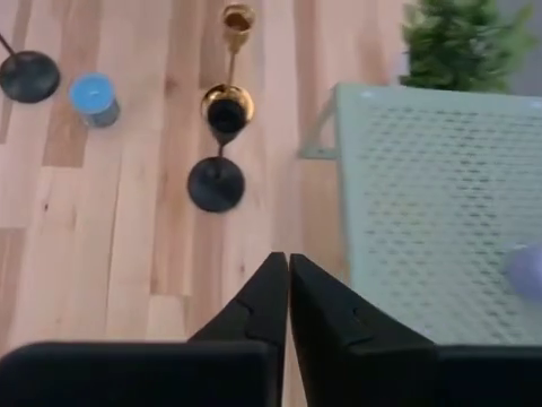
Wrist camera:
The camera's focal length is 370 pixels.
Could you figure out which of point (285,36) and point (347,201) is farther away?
point (285,36)
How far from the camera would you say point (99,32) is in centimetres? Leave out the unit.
46.7
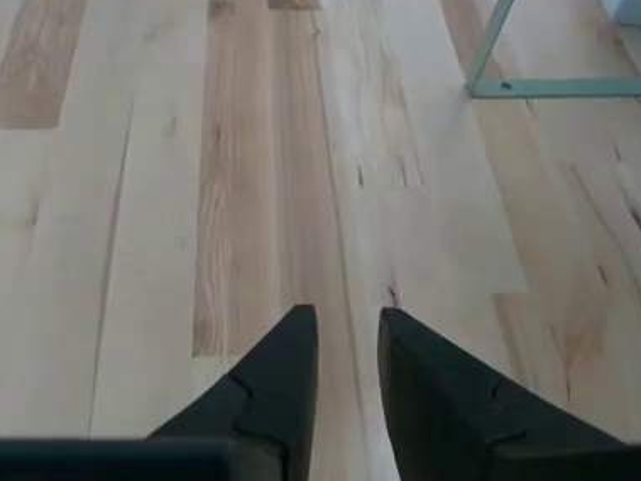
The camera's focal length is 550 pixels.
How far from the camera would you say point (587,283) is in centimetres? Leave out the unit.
30.2
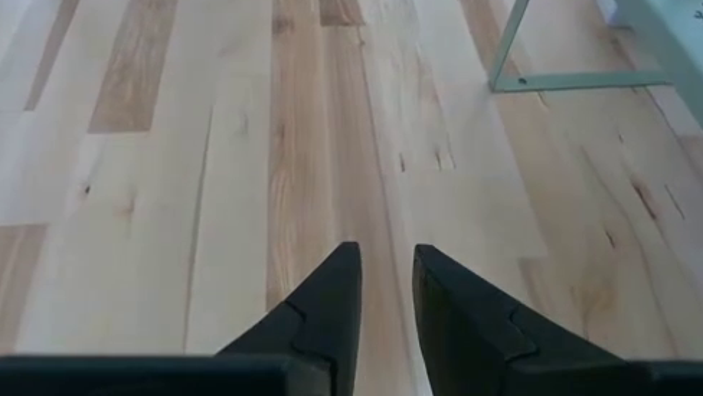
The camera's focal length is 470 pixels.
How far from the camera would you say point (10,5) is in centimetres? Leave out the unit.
40.6
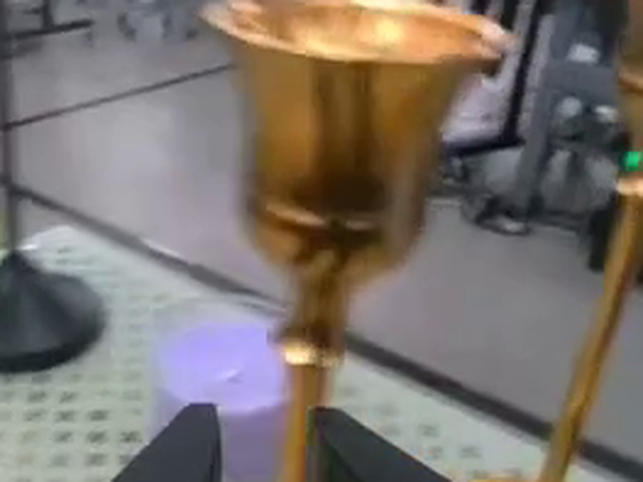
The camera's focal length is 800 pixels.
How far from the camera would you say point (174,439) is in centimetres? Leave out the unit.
8.9
